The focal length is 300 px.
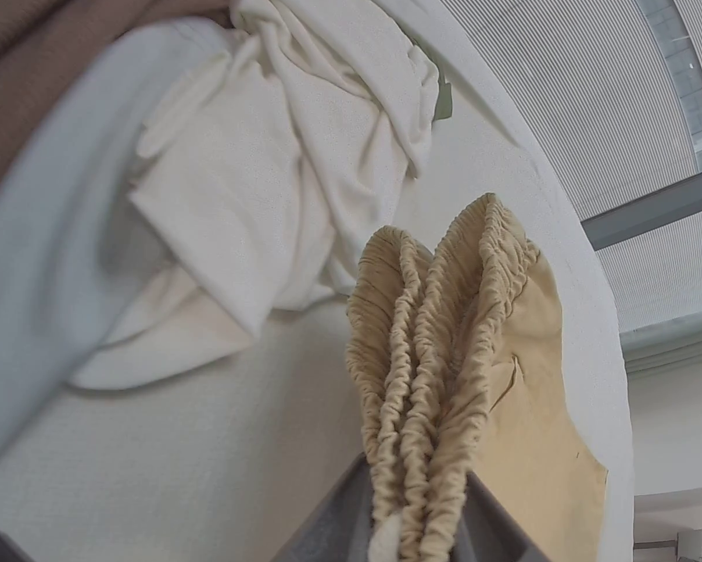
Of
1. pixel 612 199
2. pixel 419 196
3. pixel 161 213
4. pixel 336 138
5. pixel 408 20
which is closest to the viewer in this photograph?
pixel 161 213

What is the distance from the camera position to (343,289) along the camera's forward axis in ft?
0.46

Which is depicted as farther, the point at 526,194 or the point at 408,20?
the point at 526,194

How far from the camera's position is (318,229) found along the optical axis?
0.394 feet

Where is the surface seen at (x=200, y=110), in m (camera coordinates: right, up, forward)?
(-0.048, 0.053, 0.084)

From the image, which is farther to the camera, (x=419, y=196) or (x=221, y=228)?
(x=419, y=196)

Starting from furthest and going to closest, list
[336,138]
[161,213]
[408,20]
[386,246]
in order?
1. [408,20]
2. [336,138]
3. [386,246]
4. [161,213]

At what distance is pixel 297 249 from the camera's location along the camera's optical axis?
0.12 m

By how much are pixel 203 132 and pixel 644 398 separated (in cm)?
228.0

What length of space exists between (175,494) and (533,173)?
707mm

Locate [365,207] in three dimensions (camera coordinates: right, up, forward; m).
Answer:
(0.006, 0.034, 0.136)

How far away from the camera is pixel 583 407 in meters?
0.33

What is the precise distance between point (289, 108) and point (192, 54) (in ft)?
0.14

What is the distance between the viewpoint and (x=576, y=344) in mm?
377

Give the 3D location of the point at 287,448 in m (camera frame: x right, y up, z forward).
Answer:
(-0.026, -0.063, 0.105)

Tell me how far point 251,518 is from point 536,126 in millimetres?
1351

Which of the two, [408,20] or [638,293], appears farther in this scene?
[638,293]

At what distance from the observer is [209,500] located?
0.269ft

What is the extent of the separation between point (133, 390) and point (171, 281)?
3.7 centimetres

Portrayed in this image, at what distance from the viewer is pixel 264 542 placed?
0.278ft

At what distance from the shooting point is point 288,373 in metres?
0.12

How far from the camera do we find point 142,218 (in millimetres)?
80

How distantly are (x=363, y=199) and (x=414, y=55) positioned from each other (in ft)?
0.54
